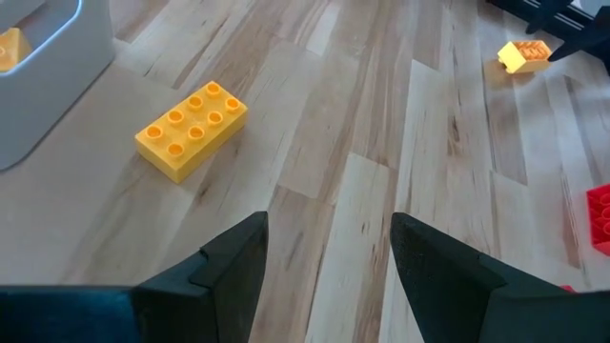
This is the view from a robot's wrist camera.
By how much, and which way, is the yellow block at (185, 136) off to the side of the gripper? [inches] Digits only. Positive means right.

-3.2

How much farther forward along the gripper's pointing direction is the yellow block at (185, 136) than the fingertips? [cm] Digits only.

8.1

